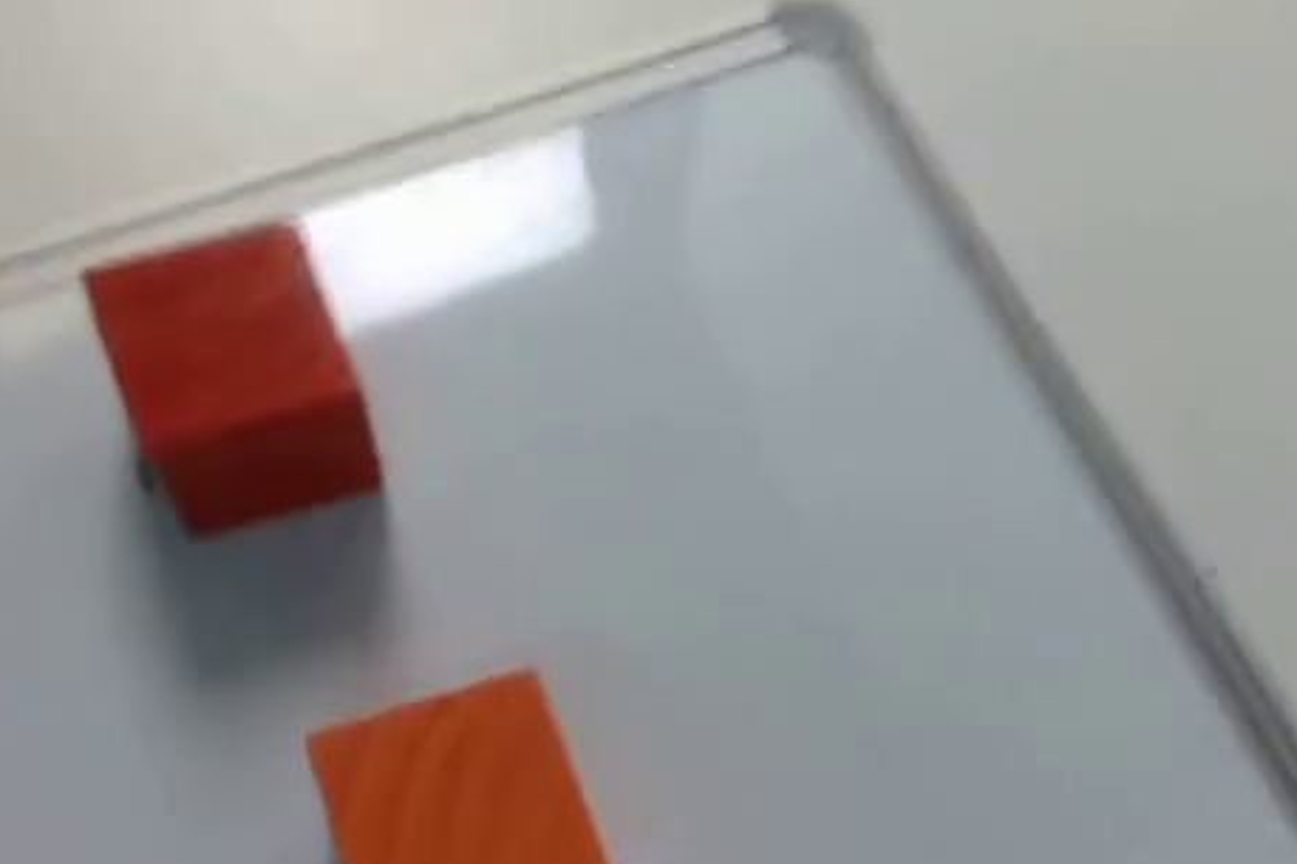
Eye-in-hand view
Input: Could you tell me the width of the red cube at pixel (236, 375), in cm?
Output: 4.8 cm
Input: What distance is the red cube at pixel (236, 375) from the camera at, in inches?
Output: 14.9 in
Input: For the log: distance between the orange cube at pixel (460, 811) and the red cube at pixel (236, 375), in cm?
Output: 11.1 cm
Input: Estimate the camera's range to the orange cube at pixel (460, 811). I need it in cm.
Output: 34.5 cm
